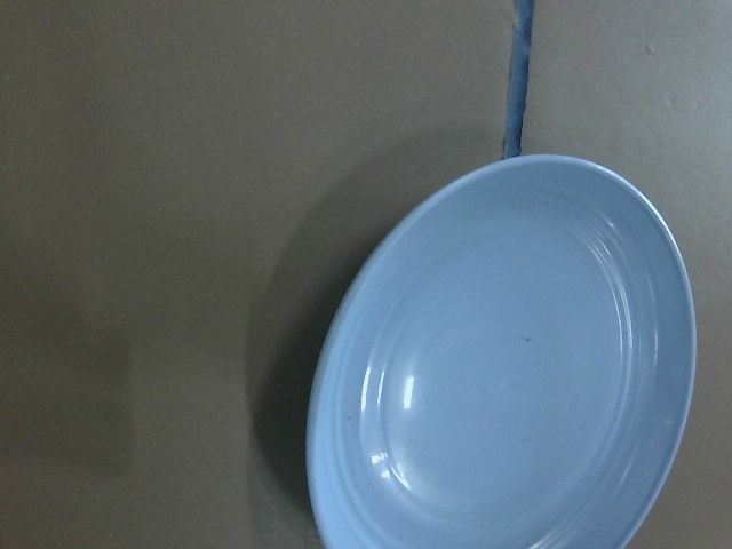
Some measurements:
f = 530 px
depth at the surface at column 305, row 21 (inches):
7.2
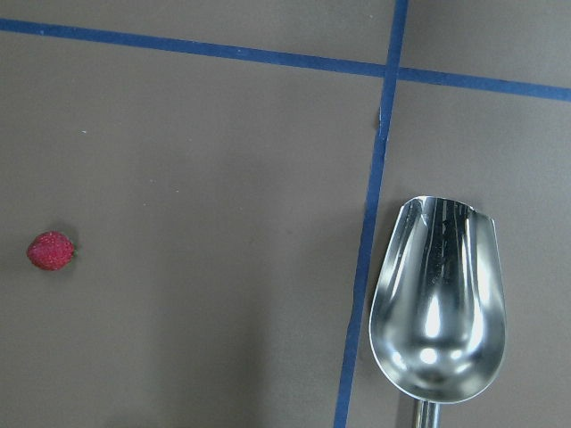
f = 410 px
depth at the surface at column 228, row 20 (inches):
13.0
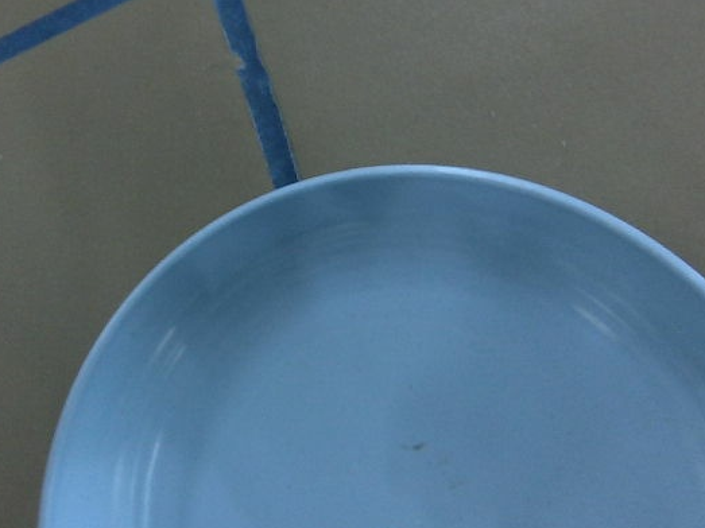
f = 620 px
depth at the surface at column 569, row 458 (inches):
6.8
